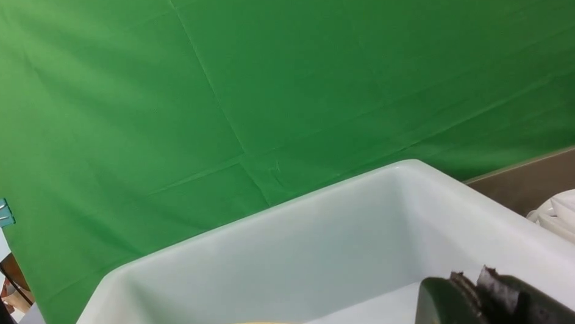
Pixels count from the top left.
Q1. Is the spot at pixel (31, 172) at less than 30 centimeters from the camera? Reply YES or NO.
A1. NO.

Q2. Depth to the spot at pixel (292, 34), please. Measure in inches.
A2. I'd estimate 26.5 inches.

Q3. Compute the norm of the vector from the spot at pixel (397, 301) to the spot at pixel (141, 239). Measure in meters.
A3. ~0.328 meters

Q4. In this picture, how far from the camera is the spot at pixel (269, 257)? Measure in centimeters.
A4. About 66.3 centimeters.

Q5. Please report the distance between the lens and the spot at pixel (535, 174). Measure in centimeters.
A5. Its depth is about 72.2 centimeters.

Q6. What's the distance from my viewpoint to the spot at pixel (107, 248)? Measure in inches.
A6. Around 27.4 inches.

